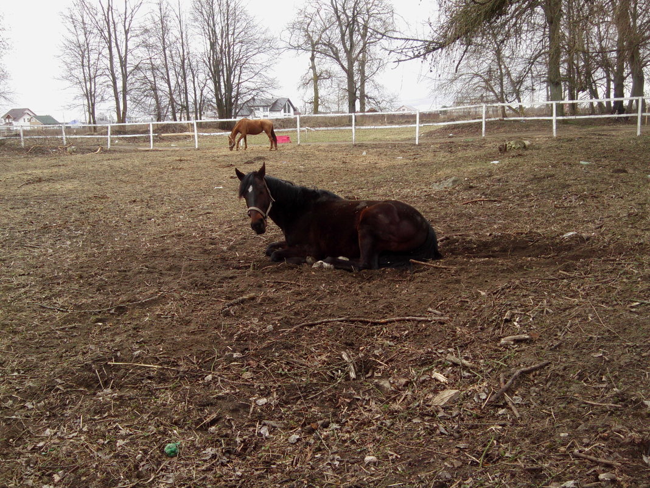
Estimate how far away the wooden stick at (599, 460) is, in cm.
221.7
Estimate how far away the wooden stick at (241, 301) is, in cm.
421.9
